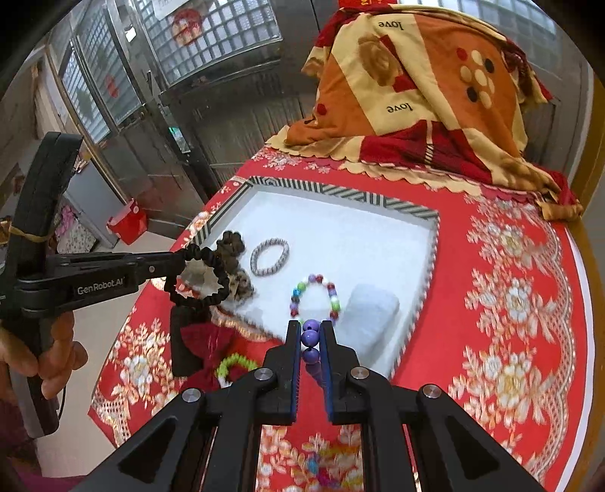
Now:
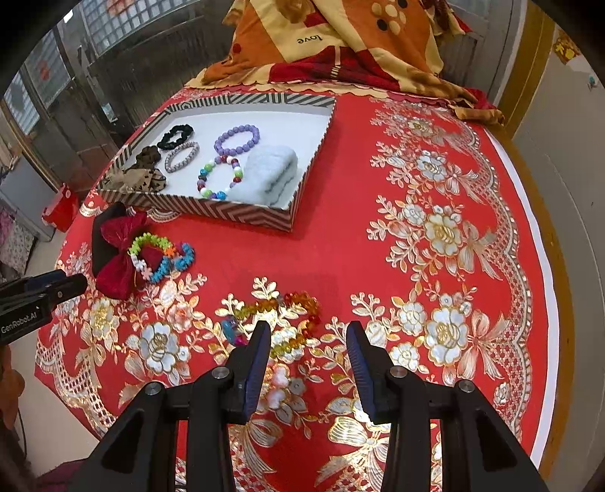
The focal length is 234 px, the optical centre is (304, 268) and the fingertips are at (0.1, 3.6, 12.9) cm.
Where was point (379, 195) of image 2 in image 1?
[466, 346]
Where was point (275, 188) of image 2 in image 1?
[375, 344]
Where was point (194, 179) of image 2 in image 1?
[286, 297]
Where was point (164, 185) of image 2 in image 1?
[252, 294]
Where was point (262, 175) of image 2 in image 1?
[365, 337]
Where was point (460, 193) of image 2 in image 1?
[537, 334]
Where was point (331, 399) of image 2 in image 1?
out of view
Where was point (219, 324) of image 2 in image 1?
[303, 455]
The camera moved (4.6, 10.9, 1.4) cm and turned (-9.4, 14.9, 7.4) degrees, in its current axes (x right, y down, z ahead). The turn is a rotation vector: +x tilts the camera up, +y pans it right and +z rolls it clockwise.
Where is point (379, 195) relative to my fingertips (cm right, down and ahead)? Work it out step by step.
Same point in image 1: (466, 346)
Lens distortion: too large to triangulate
Depth by eye ≈ 23.8 cm
Right of the camera ≈ 8.2 cm
Down from the camera ≈ -8.0 cm
From the fingertips = (right, down, depth) − fingertips = (8.2, -8.0, 23.8) − (0.1, 3.6, 12.9) = (8.1, -11.6, 10.9) cm
Would the fingertips close on that exact spot? no
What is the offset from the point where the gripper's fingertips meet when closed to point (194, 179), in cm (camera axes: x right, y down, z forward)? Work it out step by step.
Same point in image 1: (286, 297)
Lens distortion: too large to triangulate
Depth by eye ≈ 25.8 cm
Right of the camera ≈ -14.0 cm
Down from the camera ≈ -11.3 cm
From the fingertips = (right, down, depth) − fingertips = (-14.0, -11.3, 25.8) − (0.1, 3.6, 12.9) = (-14.1, -14.9, 12.9) cm
Would the fingertips close on that exact spot? no
